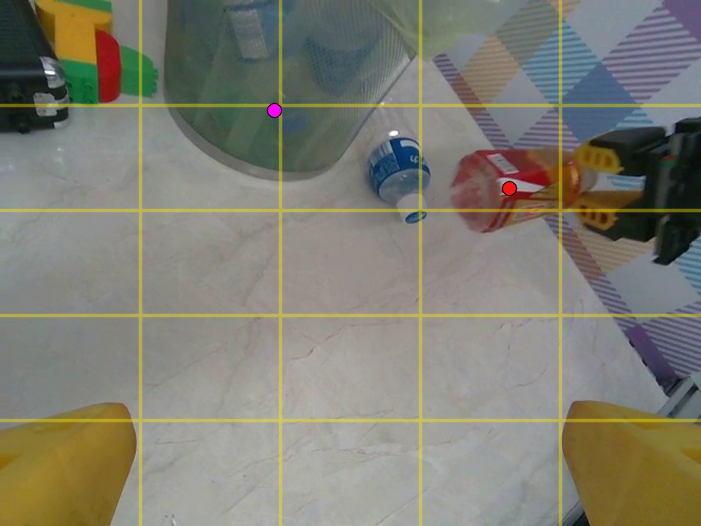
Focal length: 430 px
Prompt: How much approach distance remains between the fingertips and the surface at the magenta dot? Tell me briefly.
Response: Looks like 32.2 centimetres.

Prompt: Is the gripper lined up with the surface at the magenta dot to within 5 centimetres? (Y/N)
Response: N

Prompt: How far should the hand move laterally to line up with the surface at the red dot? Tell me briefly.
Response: Looks like 12.4 centimetres right.

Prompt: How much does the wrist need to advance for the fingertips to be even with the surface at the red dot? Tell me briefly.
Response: Still 24.6 centimetres.

